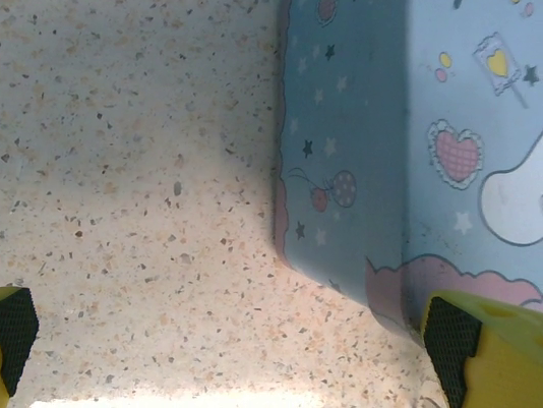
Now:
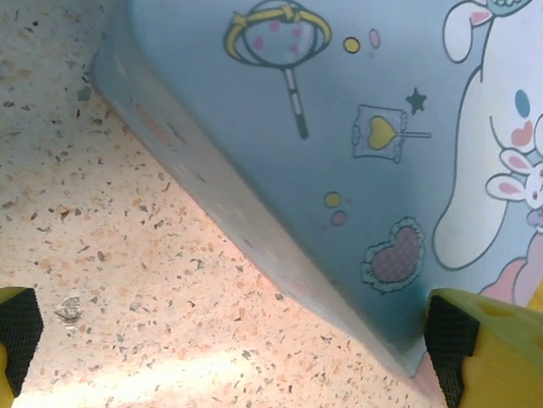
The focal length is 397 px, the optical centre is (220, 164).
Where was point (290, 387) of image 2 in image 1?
hidden
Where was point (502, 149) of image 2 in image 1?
out of view
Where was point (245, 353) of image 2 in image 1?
hidden
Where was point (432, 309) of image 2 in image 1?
on the gripper
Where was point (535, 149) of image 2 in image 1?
out of view
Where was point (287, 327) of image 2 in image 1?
hidden
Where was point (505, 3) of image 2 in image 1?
out of view
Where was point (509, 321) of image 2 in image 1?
on the gripper
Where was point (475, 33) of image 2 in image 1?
out of view
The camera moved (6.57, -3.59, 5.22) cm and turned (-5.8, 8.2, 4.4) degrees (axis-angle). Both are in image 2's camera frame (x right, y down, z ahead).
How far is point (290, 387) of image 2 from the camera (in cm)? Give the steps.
Match in image 1: hidden, so can't triangulate
Depth by eye ≈ 16.9 cm
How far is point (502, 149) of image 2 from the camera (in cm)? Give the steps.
Match in image 1: out of view, so can't triangulate
Depth by eye ≈ 11.2 cm
